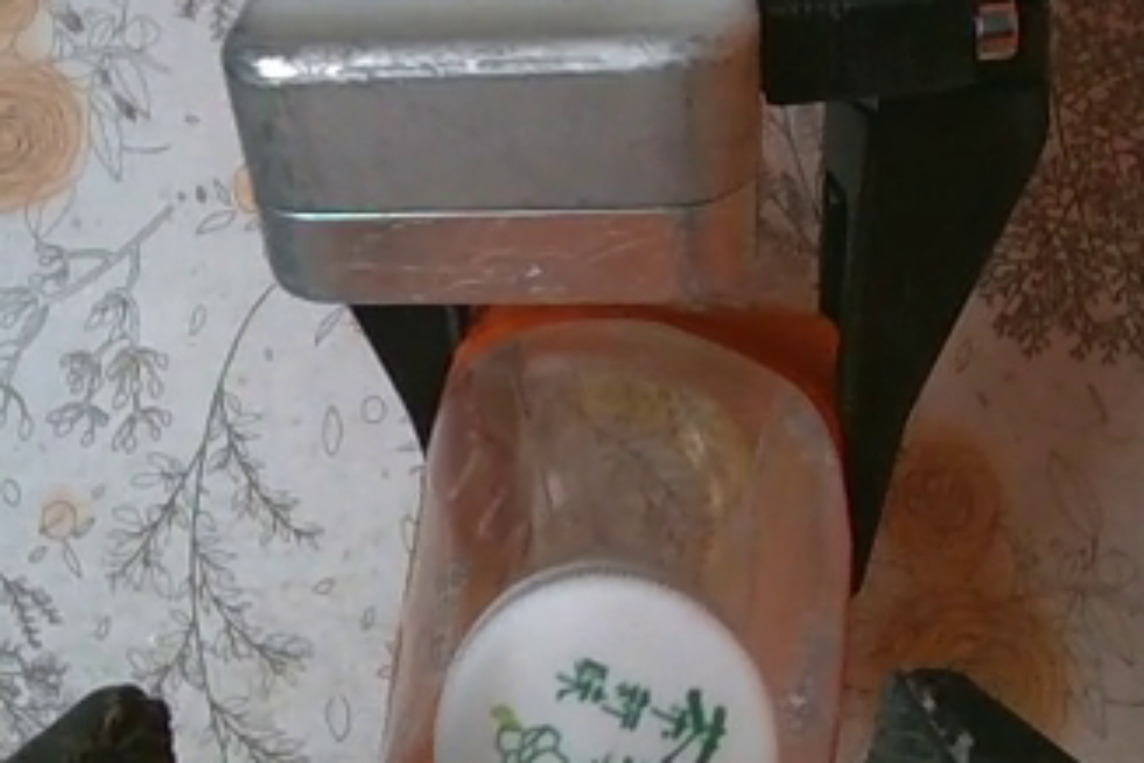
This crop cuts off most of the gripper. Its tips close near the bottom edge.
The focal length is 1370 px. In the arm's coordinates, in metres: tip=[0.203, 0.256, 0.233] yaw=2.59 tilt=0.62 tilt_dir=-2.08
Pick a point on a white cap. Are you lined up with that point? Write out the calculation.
White cap: pixel (603, 715)
Going straight down, the gripper lands at: (529, 702)
Offset right in the image ~ 0.007 m
Offset up in the image ~ -0.002 m
Image right, in the arm's axes = (cos(yaw), sin(yaw)) = (cos(2.59), sin(2.59)) = (-0.852, 0.524)
Image up, in the arm's axes = (-sin(yaw), cos(yaw)) = (-0.524, -0.852)
Move = offset right * image right + offset up * image up = 0.007 * (-0.852, 0.524) + (-0.002) * (-0.524, -0.852) = (-0.005, 0.005) m
New position = tip + move = (0.203, 0.256) + (-0.005, 0.005) = (0.198, 0.261) m
Distance to move = sqrt((-0.005)**2 + 0.005**2) = 0.007 m
Lined up (within 0.02 m)? 0.007 < 0.02, so yes
